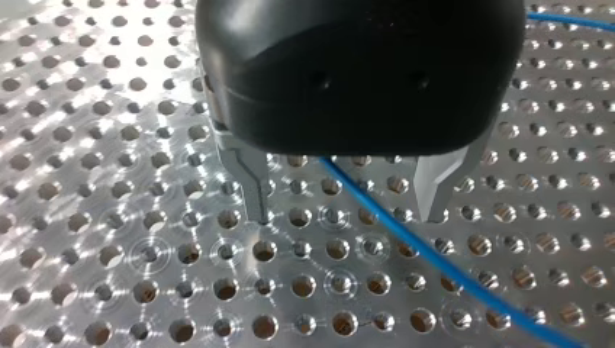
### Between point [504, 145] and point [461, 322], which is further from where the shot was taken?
Point [504, 145].

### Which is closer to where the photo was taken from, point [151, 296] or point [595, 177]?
Point [151, 296].

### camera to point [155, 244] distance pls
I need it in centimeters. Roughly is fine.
17 cm.

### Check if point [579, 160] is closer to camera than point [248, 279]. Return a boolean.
False

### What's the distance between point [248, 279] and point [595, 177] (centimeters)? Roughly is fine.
16 cm.

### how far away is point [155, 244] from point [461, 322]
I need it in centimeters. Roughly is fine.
12 cm.

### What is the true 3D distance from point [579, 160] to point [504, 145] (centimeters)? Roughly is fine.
3 cm.

